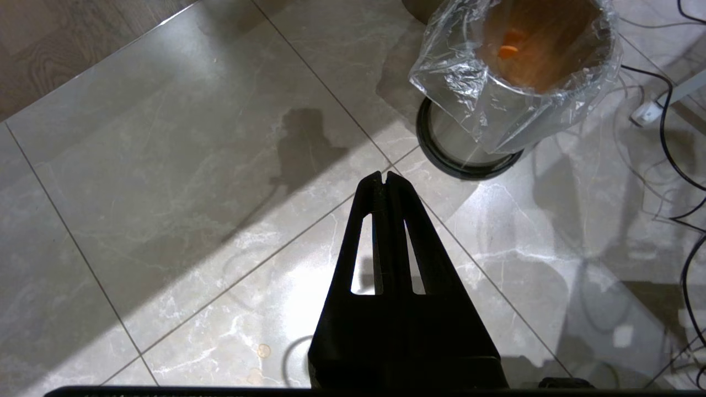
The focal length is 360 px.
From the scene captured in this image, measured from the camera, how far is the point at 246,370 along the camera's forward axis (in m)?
0.65

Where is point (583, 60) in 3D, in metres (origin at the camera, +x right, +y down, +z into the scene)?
(0.318, -0.199, 0.491)

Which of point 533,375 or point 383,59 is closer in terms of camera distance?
point 533,375

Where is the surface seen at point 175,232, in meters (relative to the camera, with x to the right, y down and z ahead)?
(-0.359, 0.056, 0.716)

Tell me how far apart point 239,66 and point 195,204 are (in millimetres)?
334

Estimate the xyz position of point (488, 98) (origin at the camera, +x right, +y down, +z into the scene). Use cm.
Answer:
(17.1, -13.4, 45.1)

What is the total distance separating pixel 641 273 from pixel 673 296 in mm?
67

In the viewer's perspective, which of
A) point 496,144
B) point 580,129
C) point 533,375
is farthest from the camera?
point 580,129

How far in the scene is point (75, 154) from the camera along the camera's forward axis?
76.4cm

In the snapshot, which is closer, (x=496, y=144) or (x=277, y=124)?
(x=496, y=144)

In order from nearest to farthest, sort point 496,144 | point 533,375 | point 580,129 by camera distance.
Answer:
1. point 496,144
2. point 533,375
3. point 580,129

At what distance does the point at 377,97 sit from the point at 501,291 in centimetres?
47.5

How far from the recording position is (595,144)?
75.2 cm

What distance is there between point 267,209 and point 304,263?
0.13 meters

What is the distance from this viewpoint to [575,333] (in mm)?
661

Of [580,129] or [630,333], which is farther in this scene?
[580,129]

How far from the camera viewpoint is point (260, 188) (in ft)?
2.42

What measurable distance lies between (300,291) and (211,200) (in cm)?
26.1

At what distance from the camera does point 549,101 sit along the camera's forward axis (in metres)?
0.44

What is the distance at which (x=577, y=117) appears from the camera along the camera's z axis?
18.65 inches

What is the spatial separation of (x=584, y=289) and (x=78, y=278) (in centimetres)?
98.6

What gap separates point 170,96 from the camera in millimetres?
796

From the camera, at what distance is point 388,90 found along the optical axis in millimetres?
791
